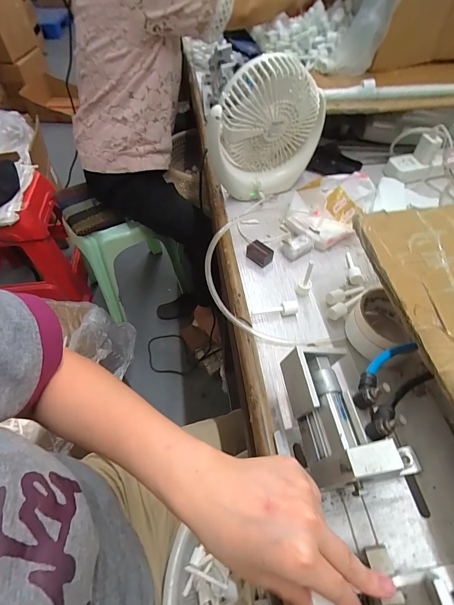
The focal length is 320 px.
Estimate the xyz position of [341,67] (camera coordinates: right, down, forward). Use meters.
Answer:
(0.227, -0.464, 0.631)

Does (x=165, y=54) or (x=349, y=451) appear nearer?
(x=349, y=451)

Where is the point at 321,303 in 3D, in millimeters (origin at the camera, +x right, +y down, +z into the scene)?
(137, 1, 463)

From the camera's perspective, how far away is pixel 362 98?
1.917 ft

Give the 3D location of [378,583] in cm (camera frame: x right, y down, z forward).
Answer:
(10.6, 19.6, 22.3)

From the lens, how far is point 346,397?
0.280 m

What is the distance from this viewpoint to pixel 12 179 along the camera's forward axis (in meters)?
1.021

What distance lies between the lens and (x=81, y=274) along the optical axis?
1.341 m

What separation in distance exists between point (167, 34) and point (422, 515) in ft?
3.150

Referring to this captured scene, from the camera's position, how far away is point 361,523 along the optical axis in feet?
0.907

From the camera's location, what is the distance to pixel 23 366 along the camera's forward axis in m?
0.239

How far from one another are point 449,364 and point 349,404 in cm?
8.4

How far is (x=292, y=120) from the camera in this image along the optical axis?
51.2 centimetres

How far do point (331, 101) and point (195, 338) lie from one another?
86.0 centimetres

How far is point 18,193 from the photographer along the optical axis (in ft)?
3.402

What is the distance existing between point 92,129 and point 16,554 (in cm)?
94.2

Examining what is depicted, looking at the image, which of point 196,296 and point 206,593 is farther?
point 196,296

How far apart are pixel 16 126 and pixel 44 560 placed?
157.6 centimetres

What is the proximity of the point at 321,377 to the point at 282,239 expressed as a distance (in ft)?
0.920

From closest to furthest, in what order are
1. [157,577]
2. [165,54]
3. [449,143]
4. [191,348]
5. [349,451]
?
[349,451] → [157,577] → [449,143] → [165,54] → [191,348]

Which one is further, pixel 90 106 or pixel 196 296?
pixel 196 296

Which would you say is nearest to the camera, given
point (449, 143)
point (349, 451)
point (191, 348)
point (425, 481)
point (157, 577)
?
point (349, 451)

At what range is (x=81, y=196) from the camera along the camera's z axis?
3.364ft
